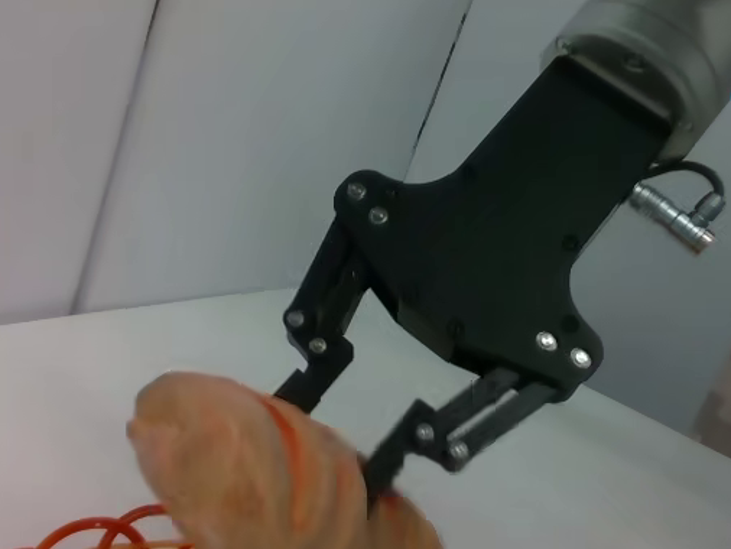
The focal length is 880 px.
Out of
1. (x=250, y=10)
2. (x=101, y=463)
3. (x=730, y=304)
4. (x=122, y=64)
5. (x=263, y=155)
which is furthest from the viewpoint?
(x=730, y=304)

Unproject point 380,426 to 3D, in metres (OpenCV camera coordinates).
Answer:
(0.010, 0.103, 0.596)

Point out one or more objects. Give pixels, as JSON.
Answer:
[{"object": "bread", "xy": [259, 497]}]

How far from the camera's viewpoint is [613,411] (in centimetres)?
81.6

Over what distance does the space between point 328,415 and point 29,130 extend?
0.252m

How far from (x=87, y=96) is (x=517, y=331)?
39.8cm

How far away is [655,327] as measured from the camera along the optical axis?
2.932 ft

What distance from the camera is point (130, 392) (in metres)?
0.520

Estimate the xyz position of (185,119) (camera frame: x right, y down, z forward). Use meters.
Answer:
(-0.122, -0.106, 0.605)

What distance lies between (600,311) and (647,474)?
246mm

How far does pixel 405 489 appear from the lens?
52.4 centimetres

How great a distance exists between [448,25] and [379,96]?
0.124 m

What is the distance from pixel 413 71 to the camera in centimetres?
85.6

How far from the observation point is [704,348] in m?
0.887

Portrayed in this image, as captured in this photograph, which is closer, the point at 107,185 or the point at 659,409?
the point at 107,185

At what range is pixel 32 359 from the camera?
1.696 ft

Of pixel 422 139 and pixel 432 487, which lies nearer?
pixel 432 487

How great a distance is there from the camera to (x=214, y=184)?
26.14 inches
